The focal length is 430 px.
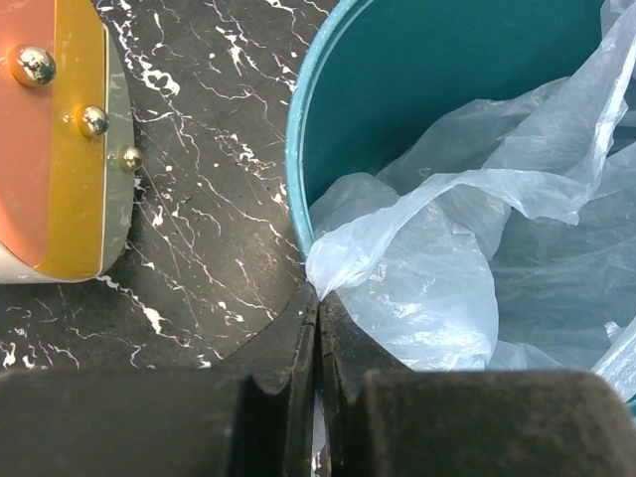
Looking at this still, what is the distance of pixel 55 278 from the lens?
0.935 ft

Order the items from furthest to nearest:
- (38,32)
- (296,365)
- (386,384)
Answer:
(38,32), (296,365), (386,384)

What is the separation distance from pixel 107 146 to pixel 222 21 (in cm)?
22.0

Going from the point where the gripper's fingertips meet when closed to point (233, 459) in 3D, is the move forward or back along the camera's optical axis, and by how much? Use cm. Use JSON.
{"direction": "back", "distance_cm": 11.6}

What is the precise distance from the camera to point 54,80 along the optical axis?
0.910ft

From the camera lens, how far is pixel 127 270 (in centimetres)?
43.3

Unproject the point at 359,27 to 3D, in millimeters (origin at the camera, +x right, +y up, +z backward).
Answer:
(21, 105, -213)

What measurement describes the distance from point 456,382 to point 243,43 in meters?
0.514

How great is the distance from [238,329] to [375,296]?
11.48 inches

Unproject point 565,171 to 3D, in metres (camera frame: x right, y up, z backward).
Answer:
(0.134, 0.036, -0.229)

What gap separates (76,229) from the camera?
29.9 cm

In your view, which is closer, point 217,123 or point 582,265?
point 582,265

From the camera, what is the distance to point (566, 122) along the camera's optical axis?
0.753ft

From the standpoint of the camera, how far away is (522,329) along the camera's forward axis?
246 millimetres

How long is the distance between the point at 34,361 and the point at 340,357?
1.443 ft

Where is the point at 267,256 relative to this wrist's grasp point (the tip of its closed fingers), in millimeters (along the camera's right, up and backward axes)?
(-52, 0, -300)

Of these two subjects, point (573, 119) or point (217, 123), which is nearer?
point (573, 119)

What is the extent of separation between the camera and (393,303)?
17.4cm

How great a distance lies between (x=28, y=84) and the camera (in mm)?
244

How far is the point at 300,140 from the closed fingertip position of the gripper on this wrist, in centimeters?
7.1

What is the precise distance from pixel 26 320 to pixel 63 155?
0.720 feet

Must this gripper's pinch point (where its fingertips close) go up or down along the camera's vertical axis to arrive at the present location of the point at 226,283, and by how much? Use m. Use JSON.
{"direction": "down", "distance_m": 0.027}

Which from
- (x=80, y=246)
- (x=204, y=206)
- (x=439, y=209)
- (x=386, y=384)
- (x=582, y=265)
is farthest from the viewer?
(x=204, y=206)

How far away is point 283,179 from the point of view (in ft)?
1.520

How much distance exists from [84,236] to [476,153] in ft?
0.996

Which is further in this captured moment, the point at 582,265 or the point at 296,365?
the point at 582,265

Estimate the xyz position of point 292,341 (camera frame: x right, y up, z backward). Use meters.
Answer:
(-0.005, -0.022, -0.092)
